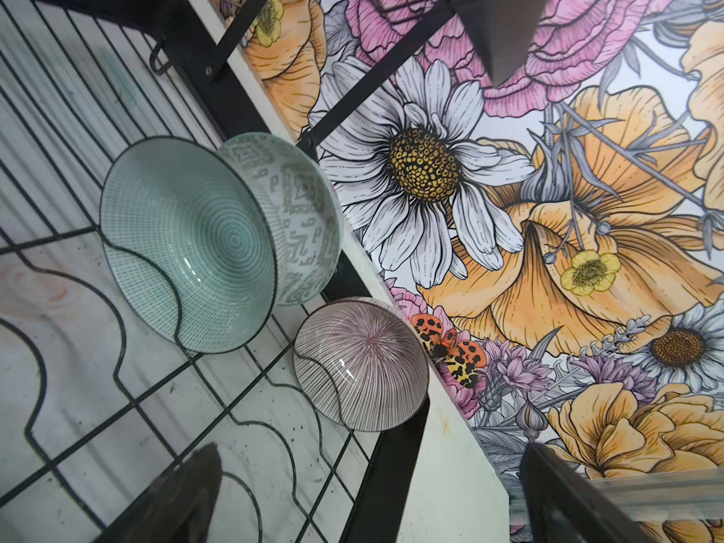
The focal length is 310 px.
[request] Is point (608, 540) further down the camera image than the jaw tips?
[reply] Yes.
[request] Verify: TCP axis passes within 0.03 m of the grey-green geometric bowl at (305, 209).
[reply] No.
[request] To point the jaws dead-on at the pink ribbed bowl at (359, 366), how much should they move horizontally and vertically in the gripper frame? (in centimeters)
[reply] 1.0 left, 10.8 down
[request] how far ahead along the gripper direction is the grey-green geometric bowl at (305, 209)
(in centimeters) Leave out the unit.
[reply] 20.3
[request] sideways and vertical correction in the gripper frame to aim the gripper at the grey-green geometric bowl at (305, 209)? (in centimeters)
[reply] 5.6 left, 2.4 up
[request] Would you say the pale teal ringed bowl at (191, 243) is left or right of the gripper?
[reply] left
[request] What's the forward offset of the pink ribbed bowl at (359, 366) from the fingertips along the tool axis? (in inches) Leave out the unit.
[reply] 6.6
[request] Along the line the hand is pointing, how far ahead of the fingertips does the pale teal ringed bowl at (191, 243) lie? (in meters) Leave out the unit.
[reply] 0.135
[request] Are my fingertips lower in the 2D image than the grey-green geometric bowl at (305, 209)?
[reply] Yes.
